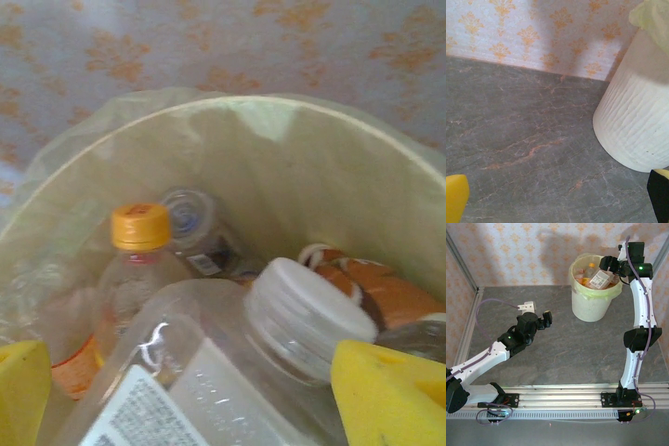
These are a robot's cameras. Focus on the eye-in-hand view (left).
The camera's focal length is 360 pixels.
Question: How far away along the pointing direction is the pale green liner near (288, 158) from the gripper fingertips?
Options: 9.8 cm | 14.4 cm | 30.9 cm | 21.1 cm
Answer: 14.4 cm

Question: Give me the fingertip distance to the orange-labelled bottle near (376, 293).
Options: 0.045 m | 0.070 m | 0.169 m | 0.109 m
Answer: 0.109 m

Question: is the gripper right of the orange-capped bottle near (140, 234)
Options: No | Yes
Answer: Yes

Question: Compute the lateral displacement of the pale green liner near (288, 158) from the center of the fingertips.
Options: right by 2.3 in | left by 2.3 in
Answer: right by 2.3 in

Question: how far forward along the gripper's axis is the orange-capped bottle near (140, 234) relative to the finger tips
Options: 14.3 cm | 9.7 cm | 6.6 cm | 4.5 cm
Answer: 9.7 cm

